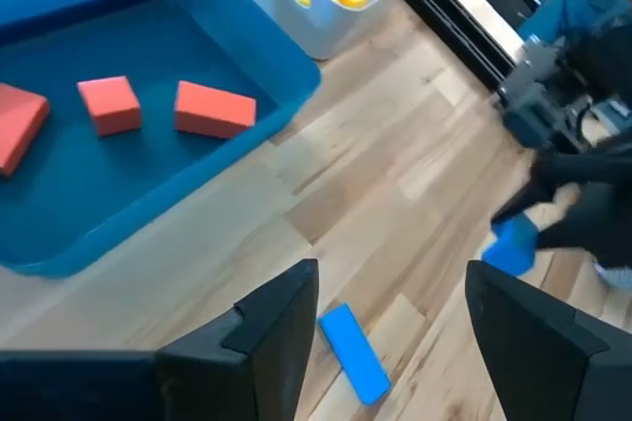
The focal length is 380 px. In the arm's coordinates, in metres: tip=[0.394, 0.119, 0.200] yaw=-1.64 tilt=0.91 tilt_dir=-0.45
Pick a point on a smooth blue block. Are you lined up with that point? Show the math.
Smooth blue block: pixel (344, 333)
Where the gripper would land, going straight down: (254, 357)
Error right in the picture ≈ 0.066 m
Error up in the picture ≈ 0.021 m
Picture right, in the arm's axes = (cos(yaw), sin(yaw)) = (cos(-1.64), sin(-1.64)) = (-0.069, -0.998)
Picture up, in the arm's axes = (-sin(yaw), cos(yaw)) = (0.998, -0.069)
Move = error right × picture right + error up × picture up = 0.066 × (-0.069, -0.998) + 0.021 × (0.998, -0.069) = (0.016, -0.067) m
Target = tip + move = (0.394, 0.119) + (0.016, -0.067) = (0.410, 0.052) m
Length of the move = √(0.016² + (-0.067)²) = 0.069 m
Lined up (within 0.02 m)? 0.069 ≥ 0.02, so no
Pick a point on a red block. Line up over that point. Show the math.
Red block: pixel (215, 113)
Where the gripper would land, going straight down: (254, 357)
Error right in the picture ≈ -0.062 m
Error up in the picture ≈ 0.179 m
Picture right, in the arm's axes = (cos(yaw), sin(yaw)) = (cos(-1.64), sin(-1.64)) = (-0.069, -0.998)
Picture up, in the arm's axes = (-sin(yaw), cos(yaw)) = (0.998, -0.069)
Move = error right × picture right + error up × picture up = -0.062 × (-0.069, -0.998) + 0.179 × (0.998, -0.069) = (0.183, 0.050) m
Target = tip + move = (0.394, 0.119) + (0.183, 0.050) = (0.577, 0.169) m
Length of the move = √(0.183² + 0.050²) = 0.190 m
Lined up already (within 0.02 m)? 0.190 ≥ 0.02, so no
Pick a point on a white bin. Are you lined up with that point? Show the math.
White bin: pixel (326, 26)
Where the gripper would land, going straight down: (254, 357)
Error right in the picture ≈ 0.018 m
Error up in the picture ≈ 0.302 m
Picture right, in the arm's axes = (cos(yaw), sin(yaw)) = (cos(-1.64), sin(-1.64)) = (-0.069, -0.998)
Picture up, in the arm's axes = (-sin(yaw), cos(yaw)) = (0.998, -0.069)
Move = error right × picture right + error up × picture up = 0.018 × (-0.069, -0.998) + 0.302 × (0.998, -0.069) = (0.300, -0.039) m
Target = tip + move = (0.394, 0.119) + (0.300, -0.039) = (0.694, 0.080) m
Length of the move = √(0.300² + (-0.039)²) = 0.303 m
Lined up (within 0.02 m)? 0.303 ≥ 0.02, so no
